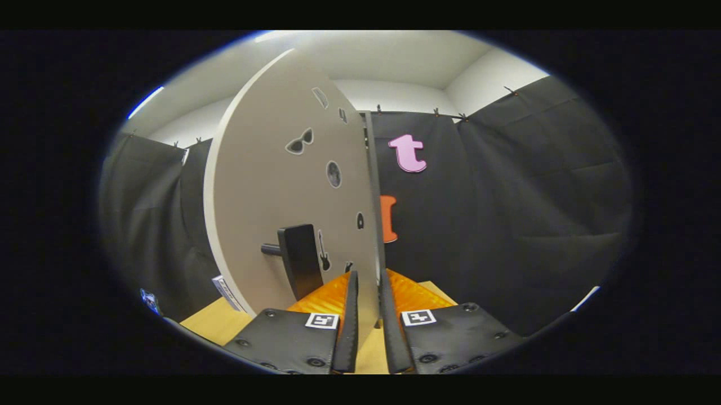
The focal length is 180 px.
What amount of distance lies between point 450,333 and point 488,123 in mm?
1137

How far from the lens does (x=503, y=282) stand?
717 millimetres

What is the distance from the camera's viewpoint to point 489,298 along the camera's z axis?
77.1 cm

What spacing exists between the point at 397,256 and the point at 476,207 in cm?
54.0

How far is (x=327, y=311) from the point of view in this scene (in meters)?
0.086

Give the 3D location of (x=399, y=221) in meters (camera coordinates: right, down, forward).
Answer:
(0.166, 0.064, 0.890)

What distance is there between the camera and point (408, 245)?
2.940ft

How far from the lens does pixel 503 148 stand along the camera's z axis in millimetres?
715

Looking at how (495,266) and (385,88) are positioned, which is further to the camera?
(385,88)

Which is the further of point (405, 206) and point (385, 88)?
point (385, 88)

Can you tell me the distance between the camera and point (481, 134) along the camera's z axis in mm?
822

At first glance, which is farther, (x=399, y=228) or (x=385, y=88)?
(x=385, y=88)

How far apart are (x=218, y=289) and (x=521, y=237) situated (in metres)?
1.417

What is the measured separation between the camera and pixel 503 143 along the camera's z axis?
70.5cm

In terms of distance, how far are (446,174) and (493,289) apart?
799 millimetres

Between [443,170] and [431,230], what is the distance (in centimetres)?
36.3

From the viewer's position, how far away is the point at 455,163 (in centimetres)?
89.3

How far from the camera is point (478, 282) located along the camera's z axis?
0.857 meters

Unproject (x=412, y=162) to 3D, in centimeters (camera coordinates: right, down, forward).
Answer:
(23.7, -27.5, 88.2)

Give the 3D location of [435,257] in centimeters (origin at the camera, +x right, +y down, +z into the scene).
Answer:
(37.4, 28.9, 89.9)

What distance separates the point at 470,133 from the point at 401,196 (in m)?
0.636
